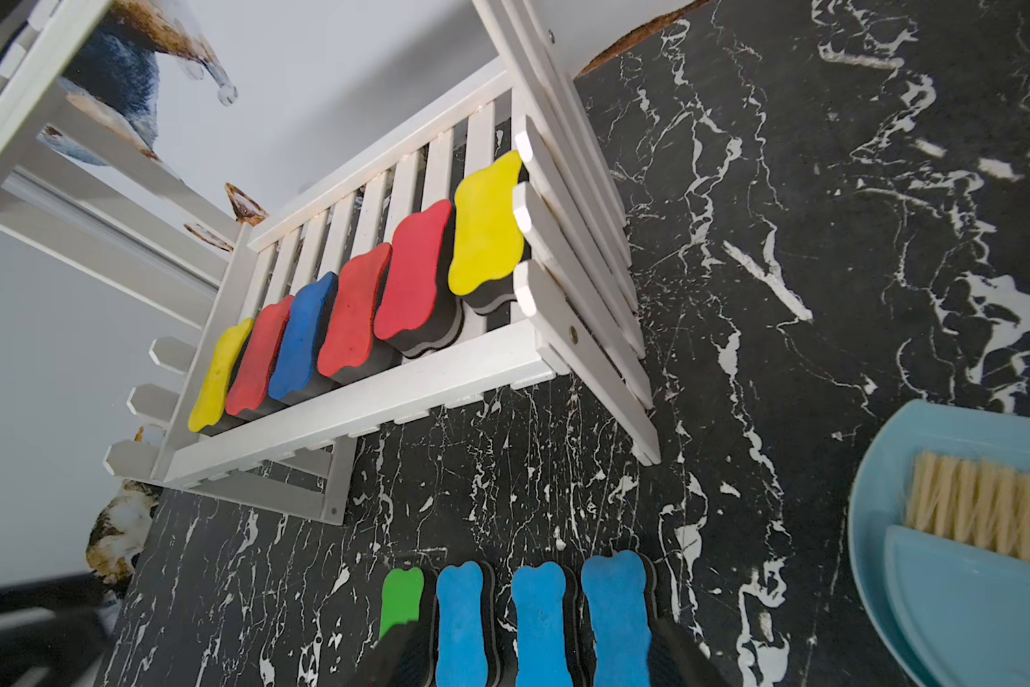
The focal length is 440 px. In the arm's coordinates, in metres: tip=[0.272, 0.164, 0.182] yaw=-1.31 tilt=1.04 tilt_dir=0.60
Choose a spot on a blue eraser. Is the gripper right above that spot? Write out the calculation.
Blue eraser: pixel (613, 578)
Going straight down, the gripper lands at: (701, 646)
Error right in the image ≈ -0.038 m
Error up in the image ≈ 0.031 m
Image right, in the arm's axes = (cos(yaw), sin(yaw)) = (cos(-1.31), sin(-1.31)) = (0.258, -0.966)
Image up, in the arm's axes = (-sin(yaw), cos(yaw)) = (0.966, 0.258)
Move = error right × image right + error up × image up = -0.038 × (0.258, -0.966) + 0.031 × (0.966, 0.258) = (0.020, 0.045) m
Goal = tip + move = (0.272, 0.164) + (0.020, 0.045) = (0.292, 0.209) m
Length of the move = √(0.020² + 0.045²) = 0.049 m
Lined up (within 0.02 m)? 0.049 ≥ 0.02, so no
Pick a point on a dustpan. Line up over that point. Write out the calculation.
Dustpan: pixel (967, 610)
Going straight down, the gripper lands at: (701, 646)
Error right in the image ≈ 0.106 m
Error up in the image ≈ 0.012 m
Image right, in the arm's axes = (cos(yaw), sin(yaw)) = (cos(-1.31), sin(-1.31)) = (0.258, -0.966)
Image up, in the arm's axes = (-sin(yaw), cos(yaw)) = (0.966, 0.258)
Move = error right × image right + error up × image up = 0.106 × (0.258, -0.966) + 0.012 × (0.966, 0.258) = (0.039, -0.099) m
Goal = tip + move = (0.272, 0.164) + (0.039, -0.099) = (0.311, 0.065) m
Length of the move = √(0.039² + (-0.099)²) = 0.106 m
Already lined up (within 0.02 m)? 0.106 ≥ 0.02, so no
